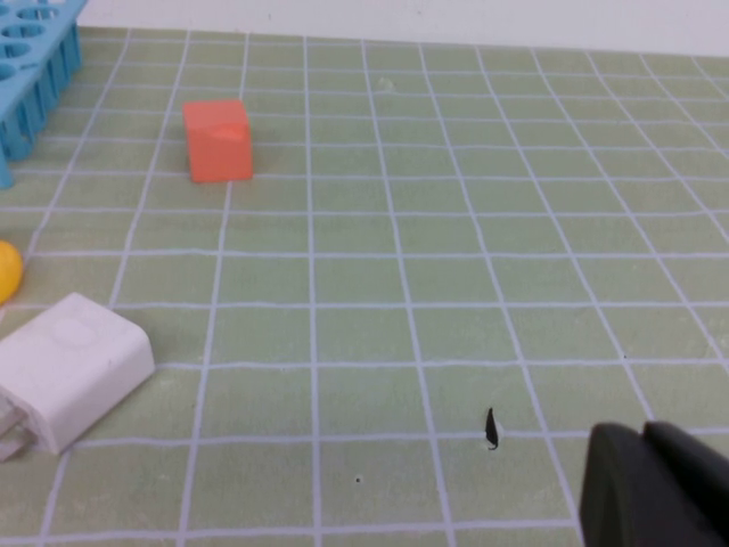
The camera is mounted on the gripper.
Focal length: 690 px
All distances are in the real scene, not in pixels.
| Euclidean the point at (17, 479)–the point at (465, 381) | 19.3 centimeters. |
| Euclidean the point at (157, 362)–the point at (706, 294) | 29.7 centimeters. |
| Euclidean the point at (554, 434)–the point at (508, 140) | 27.1 centimeters. |
